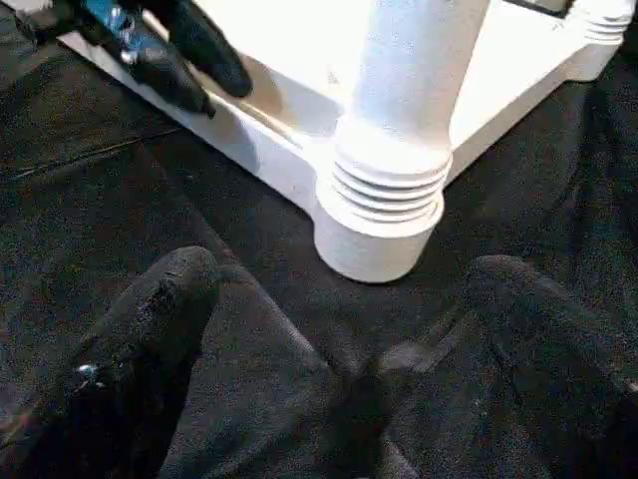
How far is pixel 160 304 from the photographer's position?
2.86 inches

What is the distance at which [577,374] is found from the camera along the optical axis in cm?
6.4

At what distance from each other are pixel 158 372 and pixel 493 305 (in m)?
0.067

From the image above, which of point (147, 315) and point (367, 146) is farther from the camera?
point (367, 146)

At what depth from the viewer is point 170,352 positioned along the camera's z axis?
0.238 ft

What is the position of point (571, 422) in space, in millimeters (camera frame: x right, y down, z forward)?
(40, 28, 64)

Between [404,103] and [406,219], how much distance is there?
5.0 cm

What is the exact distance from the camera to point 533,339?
73mm

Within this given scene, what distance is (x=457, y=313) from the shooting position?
189 millimetres

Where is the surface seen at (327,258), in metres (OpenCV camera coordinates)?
(0.003, 0.006, 0.202)

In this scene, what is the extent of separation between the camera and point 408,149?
0.150 meters

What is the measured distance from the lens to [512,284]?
8.1cm

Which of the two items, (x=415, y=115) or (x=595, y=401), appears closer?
(x=595, y=401)

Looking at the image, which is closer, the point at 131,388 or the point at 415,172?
the point at 131,388

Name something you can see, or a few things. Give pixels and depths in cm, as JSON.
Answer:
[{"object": "corner socket", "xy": [383, 214], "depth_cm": 16.8}]

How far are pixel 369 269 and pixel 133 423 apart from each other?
0.139 meters

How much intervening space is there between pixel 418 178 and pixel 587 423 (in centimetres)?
10.8

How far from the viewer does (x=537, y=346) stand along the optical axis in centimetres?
7.2
